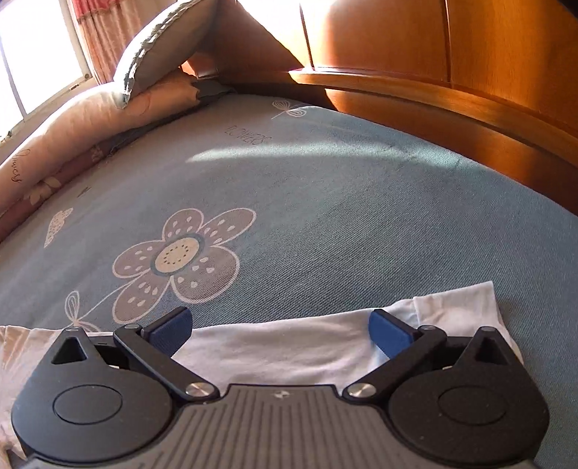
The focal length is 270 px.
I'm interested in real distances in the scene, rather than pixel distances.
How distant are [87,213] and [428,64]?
53.6 cm

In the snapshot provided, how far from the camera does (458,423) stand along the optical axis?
0.04m

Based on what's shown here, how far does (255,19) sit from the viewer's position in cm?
45.8

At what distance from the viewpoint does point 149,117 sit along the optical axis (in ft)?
2.01

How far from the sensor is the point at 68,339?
0.06m

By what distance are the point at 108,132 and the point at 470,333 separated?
819 mm

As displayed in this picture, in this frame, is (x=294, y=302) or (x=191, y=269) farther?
(x=191, y=269)

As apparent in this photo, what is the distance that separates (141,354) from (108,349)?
0.059 ft

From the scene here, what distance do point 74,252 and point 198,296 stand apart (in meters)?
0.25

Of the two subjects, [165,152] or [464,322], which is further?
[165,152]

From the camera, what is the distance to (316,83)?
39.6 centimetres

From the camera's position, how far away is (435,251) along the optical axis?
0.550 feet

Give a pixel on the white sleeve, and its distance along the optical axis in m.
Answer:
(291, 344), 0.143 m

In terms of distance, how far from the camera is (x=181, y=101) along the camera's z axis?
2.074ft

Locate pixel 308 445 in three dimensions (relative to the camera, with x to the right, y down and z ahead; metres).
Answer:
(0.004, 0.036, 0.037)

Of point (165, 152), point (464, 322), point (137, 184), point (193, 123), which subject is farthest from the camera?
point (193, 123)

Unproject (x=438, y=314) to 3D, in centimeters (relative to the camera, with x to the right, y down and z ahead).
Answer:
(8.2, 4.3, 13.0)

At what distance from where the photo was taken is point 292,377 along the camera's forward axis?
0.13 meters
